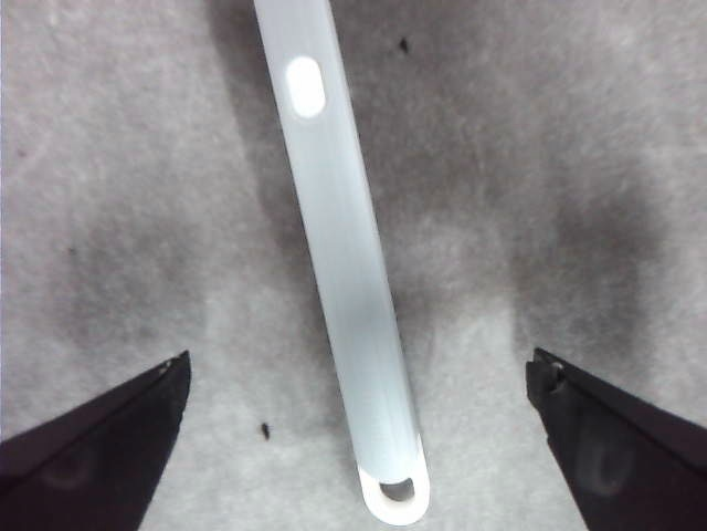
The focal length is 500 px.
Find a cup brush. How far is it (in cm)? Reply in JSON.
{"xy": [345, 277], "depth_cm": 13.3}
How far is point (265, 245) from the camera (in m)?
0.148
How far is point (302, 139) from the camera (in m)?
0.129
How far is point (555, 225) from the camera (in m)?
0.147
